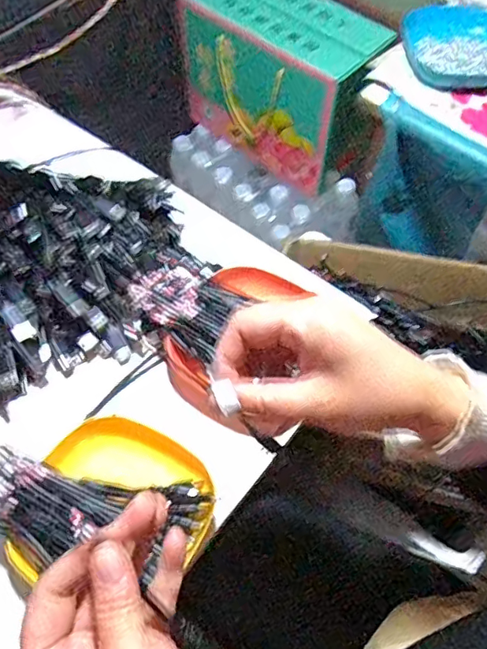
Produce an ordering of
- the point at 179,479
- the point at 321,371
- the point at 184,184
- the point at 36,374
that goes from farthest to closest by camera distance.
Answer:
1. the point at 184,184
2. the point at 36,374
3. the point at 179,479
4. the point at 321,371

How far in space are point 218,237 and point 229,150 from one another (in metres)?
0.501

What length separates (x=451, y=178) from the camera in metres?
0.654

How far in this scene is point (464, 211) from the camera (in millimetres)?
685

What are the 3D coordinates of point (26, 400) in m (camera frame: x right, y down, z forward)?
(-0.196, 0.069, 0.473)

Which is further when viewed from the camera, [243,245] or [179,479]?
[243,245]

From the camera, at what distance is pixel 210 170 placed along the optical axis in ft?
3.390

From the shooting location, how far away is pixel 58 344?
48.6 cm

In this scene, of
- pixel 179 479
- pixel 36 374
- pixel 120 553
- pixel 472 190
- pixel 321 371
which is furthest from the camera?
pixel 472 190

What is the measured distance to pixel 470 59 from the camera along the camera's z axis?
670 millimetres

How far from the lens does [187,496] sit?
40.8cm

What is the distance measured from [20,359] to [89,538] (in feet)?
0.887

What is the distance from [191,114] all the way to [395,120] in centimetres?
51.0

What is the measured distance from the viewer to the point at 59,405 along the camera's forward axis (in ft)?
1.545

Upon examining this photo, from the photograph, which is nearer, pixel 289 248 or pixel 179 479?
pixel 179 479

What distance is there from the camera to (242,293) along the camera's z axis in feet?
1.607

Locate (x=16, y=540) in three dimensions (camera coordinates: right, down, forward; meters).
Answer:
(-0.168, 0.160, 0.380)

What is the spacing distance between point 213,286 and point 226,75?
568mm

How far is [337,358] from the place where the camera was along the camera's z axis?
266mm

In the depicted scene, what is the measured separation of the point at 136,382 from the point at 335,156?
2.023 feet

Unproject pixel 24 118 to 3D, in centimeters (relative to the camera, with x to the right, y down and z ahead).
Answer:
(-27.2, -25.4, 67.3)

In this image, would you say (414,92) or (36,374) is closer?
(36,374)

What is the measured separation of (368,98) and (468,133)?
128mm
